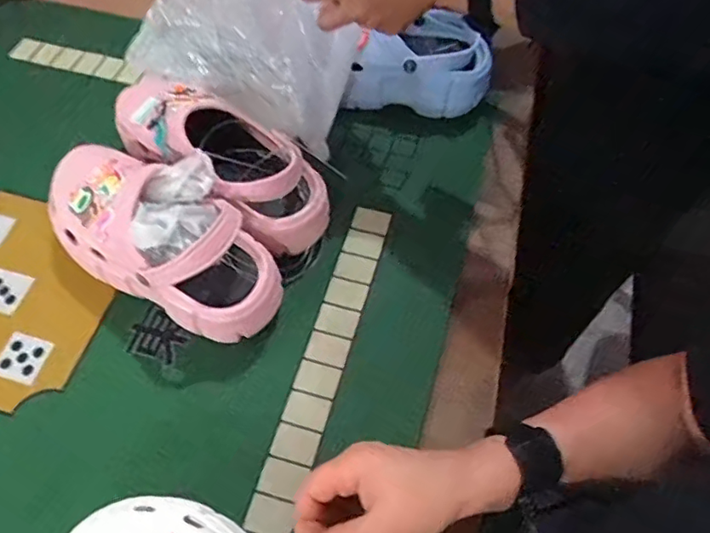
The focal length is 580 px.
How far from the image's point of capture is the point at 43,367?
1.806 feet

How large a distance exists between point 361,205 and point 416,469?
321mm

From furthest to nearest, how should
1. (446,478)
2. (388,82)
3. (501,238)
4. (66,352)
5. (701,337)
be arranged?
(701,337) → (388,82) → (501,238) → (66,352) → (446,478)

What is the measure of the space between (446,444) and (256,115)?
15.67 inches

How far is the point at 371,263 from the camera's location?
23.84 inches

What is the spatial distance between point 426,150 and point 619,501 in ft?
1.406

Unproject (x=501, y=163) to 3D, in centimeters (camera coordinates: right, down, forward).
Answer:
(17.0, -11.9, 68.0)

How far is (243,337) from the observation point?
0.551m

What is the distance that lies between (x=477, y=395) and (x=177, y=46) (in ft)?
1.594

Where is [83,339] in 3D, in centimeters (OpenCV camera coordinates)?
(-26.1, 7.0, 56.3)

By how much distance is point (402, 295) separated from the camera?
59.1 cm

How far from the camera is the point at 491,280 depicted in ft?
1.983

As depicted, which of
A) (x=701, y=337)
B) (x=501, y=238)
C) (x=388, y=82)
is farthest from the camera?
(x=701, y=337)

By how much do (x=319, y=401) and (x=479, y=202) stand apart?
0.930 ft

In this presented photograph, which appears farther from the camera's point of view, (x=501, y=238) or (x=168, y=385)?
(x=501, y=238)

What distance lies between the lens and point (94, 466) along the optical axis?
0.516 metres

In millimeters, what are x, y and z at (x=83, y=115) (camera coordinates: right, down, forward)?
(-336, -187, 723)

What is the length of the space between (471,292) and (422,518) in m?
0.272

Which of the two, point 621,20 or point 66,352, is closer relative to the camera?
point 621,20

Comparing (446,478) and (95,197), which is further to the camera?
(95,197)

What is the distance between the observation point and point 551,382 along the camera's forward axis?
48.47 inches

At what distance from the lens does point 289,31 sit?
1.865ft

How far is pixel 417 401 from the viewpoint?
1.796 ft
